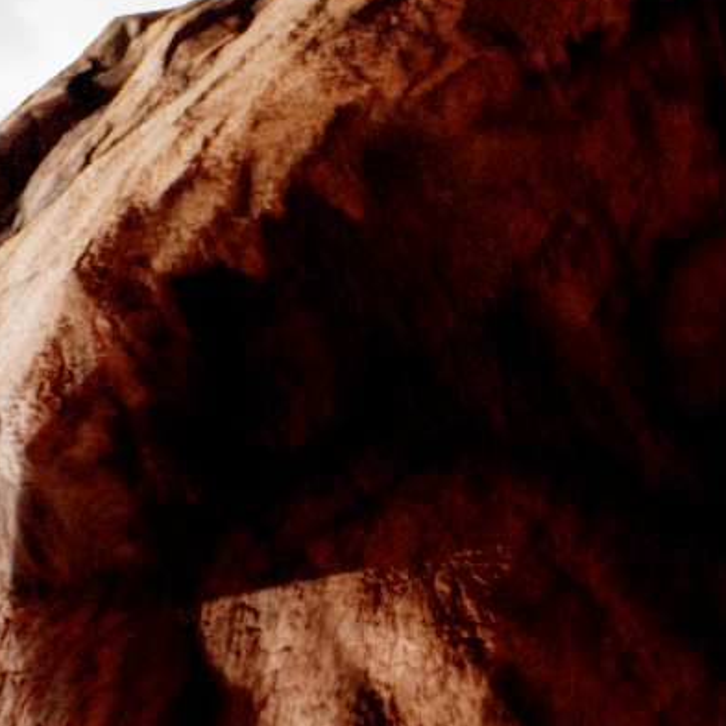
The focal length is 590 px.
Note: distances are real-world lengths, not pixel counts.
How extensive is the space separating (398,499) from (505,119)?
2.23 m

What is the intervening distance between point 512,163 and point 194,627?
3.04m

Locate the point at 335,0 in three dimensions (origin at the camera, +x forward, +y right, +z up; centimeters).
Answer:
(432, -13, 233)

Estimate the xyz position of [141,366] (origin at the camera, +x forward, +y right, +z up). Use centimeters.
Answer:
(349, -118, -5)

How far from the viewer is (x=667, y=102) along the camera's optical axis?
347 centimetres

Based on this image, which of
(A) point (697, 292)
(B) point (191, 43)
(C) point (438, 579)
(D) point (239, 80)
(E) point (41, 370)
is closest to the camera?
(C) point (438, 579)

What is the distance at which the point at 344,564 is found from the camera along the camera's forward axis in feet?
9.51

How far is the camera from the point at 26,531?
338cm

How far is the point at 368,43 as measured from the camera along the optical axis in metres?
3.81

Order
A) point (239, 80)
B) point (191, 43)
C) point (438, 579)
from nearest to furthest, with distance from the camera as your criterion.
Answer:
point (438, 579) < point (239, 80) < point (191, 43)

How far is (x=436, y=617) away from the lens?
2420 millimetres

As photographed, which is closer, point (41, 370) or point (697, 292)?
point (697, 292)

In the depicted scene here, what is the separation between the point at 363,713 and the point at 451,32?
3.64 metres

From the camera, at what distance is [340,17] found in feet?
13.6

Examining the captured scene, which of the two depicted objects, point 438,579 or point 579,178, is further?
point 579,178

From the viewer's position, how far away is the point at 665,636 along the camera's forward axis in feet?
7.29

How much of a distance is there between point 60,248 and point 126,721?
339cm

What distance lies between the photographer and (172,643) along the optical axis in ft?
9.74

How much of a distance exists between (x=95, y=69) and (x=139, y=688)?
33.9 ft

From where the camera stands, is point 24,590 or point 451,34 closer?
point 24,590

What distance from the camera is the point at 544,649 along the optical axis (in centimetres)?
219

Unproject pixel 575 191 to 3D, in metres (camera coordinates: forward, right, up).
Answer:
(3.42, 1.24, 0.97)

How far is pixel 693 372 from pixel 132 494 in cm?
316
